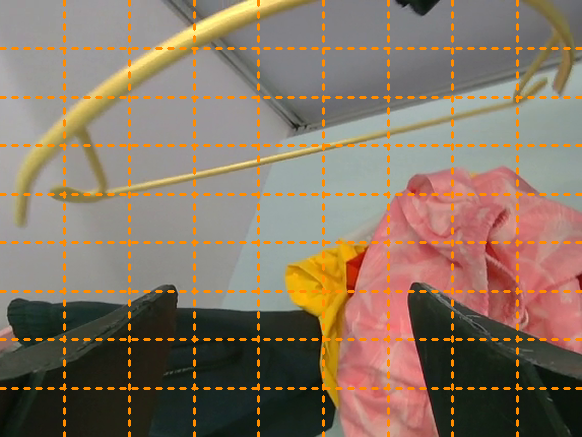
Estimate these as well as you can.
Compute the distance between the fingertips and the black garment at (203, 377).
approximately 30.7 centimetres
